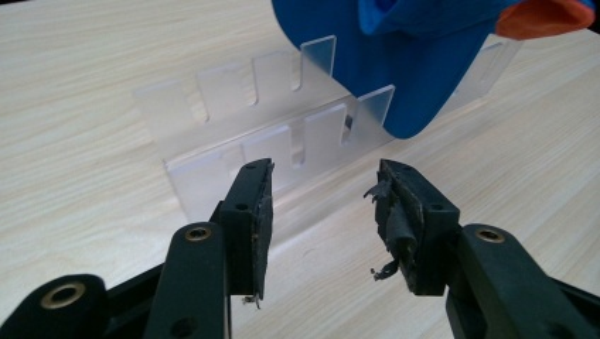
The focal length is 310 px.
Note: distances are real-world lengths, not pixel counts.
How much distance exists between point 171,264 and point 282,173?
0.140 metres

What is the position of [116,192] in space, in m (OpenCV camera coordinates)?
(-0.128, 0.016, 0.213)

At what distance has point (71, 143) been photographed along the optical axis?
235 millimetres

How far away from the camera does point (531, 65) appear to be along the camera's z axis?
34.3cm

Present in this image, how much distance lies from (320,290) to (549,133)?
0.257 meters

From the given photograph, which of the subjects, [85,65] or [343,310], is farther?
[85,65]

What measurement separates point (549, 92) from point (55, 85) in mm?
479

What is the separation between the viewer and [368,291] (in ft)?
0.605

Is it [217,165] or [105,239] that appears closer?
[217,165]

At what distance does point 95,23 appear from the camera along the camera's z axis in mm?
335

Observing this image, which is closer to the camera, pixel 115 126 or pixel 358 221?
pixel 358 221

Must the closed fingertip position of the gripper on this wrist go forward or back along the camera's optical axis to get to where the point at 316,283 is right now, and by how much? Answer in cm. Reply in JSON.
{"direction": "forward", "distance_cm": 7.2}

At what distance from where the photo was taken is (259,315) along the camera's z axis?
172 mm

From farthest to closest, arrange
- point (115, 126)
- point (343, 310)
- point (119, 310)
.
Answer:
point (115, 126) > point (343, 310) > point (119, 310)

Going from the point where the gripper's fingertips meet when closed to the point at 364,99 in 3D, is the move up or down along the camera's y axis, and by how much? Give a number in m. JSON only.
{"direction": "up", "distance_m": 0.050}

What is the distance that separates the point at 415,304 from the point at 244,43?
0.962 feet

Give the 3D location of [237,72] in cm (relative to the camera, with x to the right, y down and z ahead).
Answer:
(-4.1, -6.3, 20.0)

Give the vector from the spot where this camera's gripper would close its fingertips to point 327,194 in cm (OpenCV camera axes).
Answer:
(1.0, 1.0, 11.0)

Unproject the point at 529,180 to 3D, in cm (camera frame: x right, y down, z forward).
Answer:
(18.3, 0.8, 24.3)

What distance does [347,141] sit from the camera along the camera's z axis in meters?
0.215

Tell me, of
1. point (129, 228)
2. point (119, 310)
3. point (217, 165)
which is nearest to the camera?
point (119, 310)

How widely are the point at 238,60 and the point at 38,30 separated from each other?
21.4 cm

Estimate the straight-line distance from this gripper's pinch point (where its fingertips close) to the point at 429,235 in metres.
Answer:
0.045

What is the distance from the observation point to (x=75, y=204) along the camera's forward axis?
0.674 ft

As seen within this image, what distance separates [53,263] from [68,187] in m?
0.056

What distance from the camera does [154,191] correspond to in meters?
0.215

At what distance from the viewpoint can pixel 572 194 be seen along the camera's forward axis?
9.33 inches
